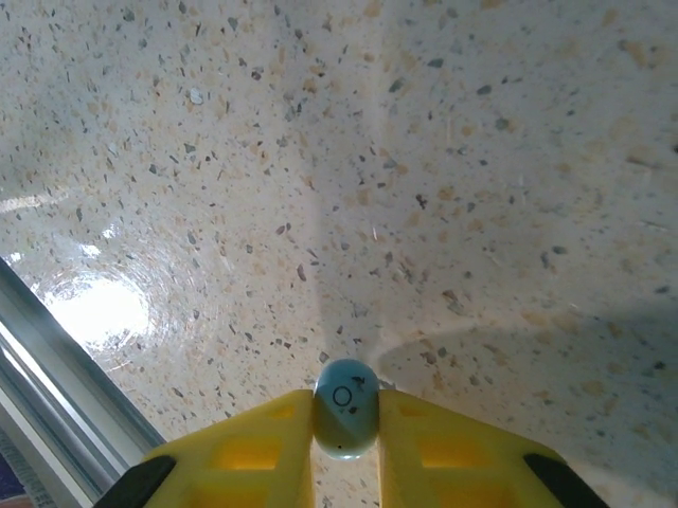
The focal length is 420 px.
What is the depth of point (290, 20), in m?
0.09
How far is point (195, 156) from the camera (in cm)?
11.0
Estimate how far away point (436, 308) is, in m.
0.09
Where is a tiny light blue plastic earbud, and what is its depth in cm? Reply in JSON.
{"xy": [346, 386], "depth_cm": 8.9}
